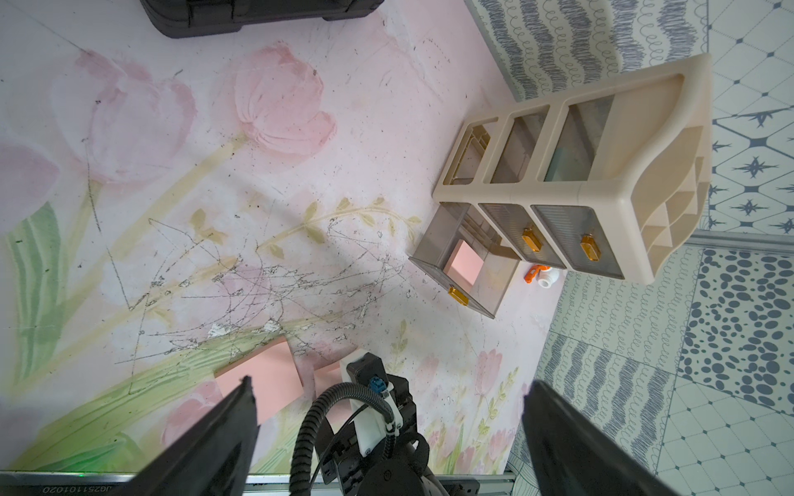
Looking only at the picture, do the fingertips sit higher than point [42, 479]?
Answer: yes
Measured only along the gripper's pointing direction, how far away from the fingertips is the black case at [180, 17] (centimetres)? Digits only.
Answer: 20.0
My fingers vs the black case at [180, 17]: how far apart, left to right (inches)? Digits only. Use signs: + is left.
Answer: 6.4
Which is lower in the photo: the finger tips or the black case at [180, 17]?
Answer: the finger tips
